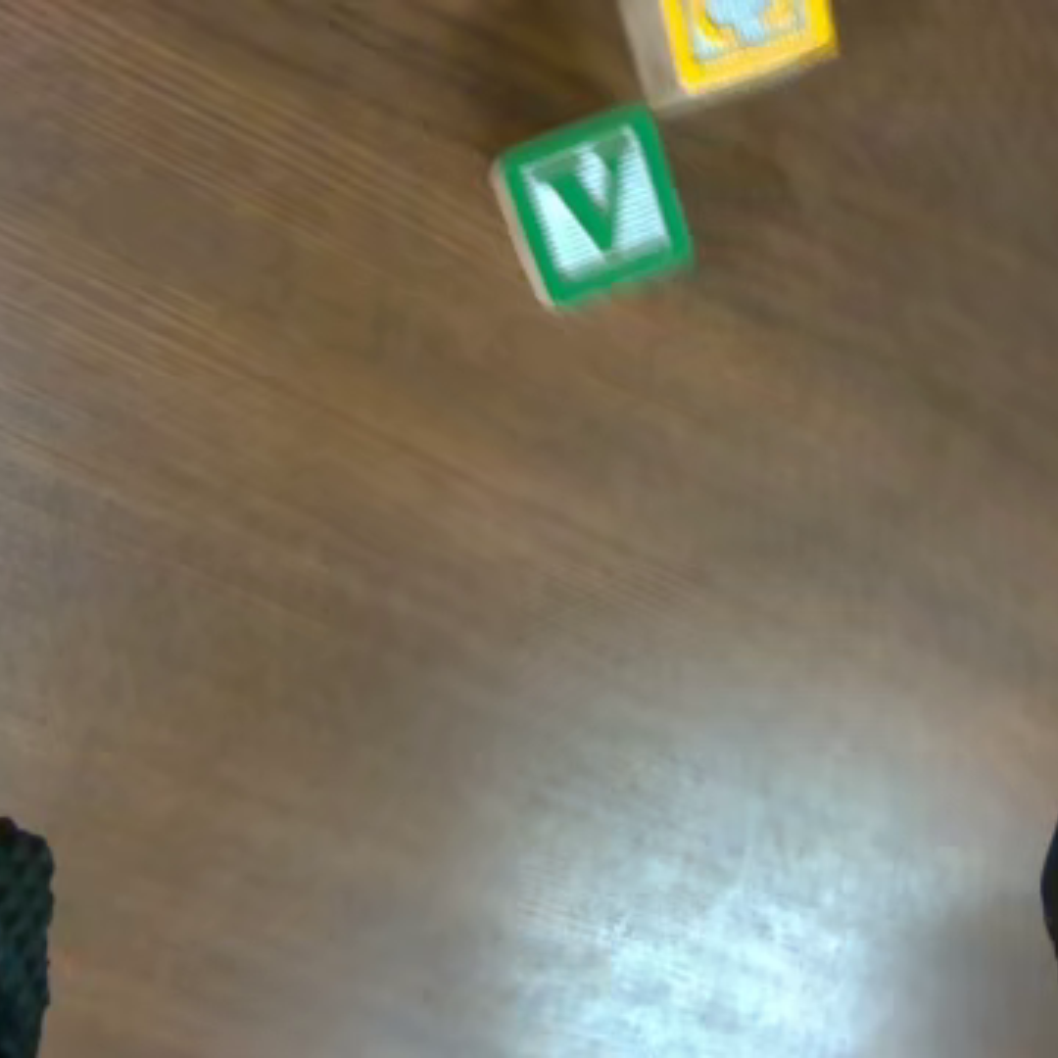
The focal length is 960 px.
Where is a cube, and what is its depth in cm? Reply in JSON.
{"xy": [586, 180], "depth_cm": 18.0}
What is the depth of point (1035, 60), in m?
0.21
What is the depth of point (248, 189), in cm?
20.4
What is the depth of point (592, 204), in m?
0.18
